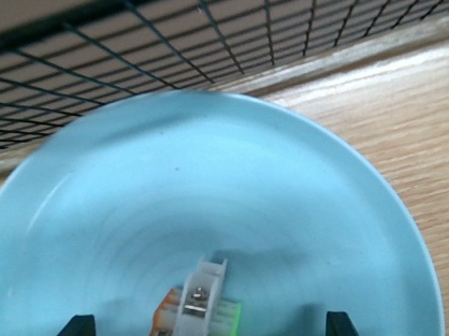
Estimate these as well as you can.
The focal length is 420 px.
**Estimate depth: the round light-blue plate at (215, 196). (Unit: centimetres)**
Somewhere near 18.1cm.

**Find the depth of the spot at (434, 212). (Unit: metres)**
It's roughly 0.207m from the lens.

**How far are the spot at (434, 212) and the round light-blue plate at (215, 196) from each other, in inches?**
Just about 4.5in.

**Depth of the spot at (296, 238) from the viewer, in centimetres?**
Roughly 17.9cm.

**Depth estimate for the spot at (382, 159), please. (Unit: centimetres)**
Estimated at 20.7cm.

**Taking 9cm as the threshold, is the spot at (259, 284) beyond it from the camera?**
yes

